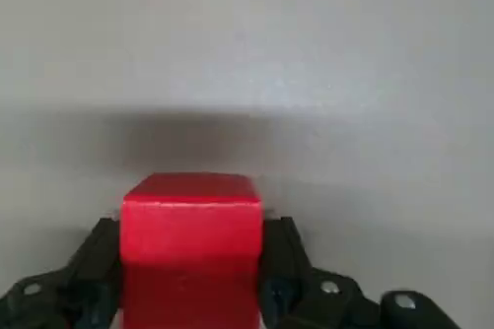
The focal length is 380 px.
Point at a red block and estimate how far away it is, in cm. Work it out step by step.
Pixel: (190, 241)
Edges: (120, 251), (258, 256)
Size in the image = √((258 - 120)² + (256 - 251)²) = 138 px
Actual size ≈ 4.3 cm
Distance from the camera = focal length × actual size / size in the image = 380 × 4.3 / 138 = 11.8 cm
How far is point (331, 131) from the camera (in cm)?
18.3
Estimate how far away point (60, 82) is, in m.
0.18
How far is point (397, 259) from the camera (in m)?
0.18
